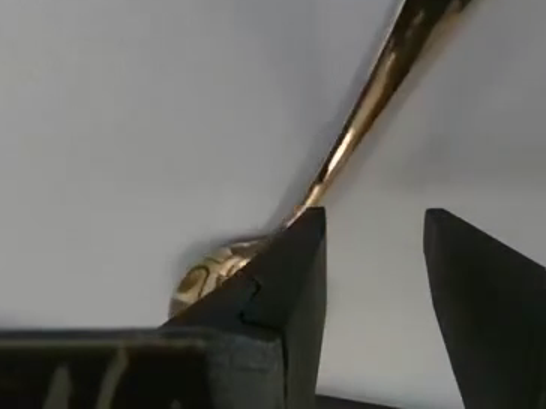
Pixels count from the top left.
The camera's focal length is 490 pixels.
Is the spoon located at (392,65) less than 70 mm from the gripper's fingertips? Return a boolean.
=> True
